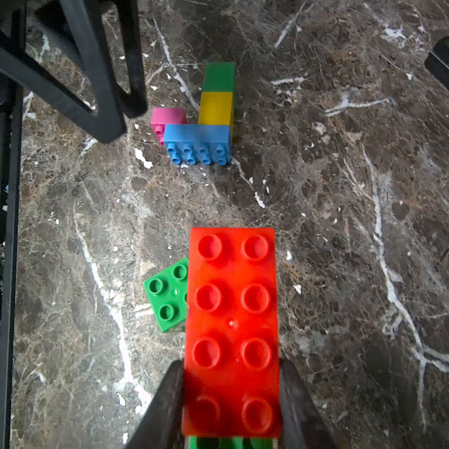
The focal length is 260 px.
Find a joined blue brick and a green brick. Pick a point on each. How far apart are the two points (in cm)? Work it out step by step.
Joined blue brick: at (195, 143), depth ≈ 24.9 cm
Green brick: at (218, 71), depth ≈ 27.3 cm
Difference across the image ≈ 8.1 cm
Depth difference = 27.3 - 24.9 = 2.4 cm
Total distance = sqrt(difference across the image^2 + depth difference^2) = sqrt(8.1^2 + 2.4^2) = 8.4 cm
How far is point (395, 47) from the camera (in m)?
0.309
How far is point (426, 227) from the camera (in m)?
0.235
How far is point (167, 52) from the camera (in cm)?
33.3
